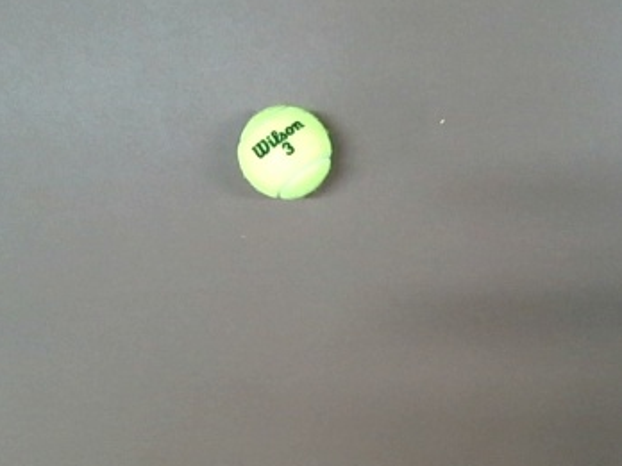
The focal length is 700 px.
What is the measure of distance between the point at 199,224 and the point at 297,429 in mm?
196

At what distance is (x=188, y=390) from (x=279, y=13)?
31.9cm

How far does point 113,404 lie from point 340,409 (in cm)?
19.8

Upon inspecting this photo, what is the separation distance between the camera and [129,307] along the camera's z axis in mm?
594

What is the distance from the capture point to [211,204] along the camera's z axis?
57.4 centimetres

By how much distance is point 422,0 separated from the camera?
1.761ft

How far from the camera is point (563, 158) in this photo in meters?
0.544

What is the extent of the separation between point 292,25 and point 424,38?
0.102 meters

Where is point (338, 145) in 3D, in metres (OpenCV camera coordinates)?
(0.023, -0.069, 0.558)

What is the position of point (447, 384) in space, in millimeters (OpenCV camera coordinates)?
(117, 130, 579)

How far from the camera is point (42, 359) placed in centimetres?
60.7

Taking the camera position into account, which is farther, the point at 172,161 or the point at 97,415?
the point at 97,415

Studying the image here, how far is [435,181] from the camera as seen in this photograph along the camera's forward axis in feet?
1.822

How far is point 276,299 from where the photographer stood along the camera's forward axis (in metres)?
0.582

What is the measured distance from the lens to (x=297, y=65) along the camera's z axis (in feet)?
1.811

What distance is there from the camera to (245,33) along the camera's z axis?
552 millimetres

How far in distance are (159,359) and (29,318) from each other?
115 millimetres

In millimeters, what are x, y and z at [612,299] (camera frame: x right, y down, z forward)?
(251, 55, 556)

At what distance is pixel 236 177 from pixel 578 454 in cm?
37.8

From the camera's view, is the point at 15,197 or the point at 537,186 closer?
the point at 537,186

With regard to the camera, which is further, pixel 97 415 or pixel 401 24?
pixel 97 415
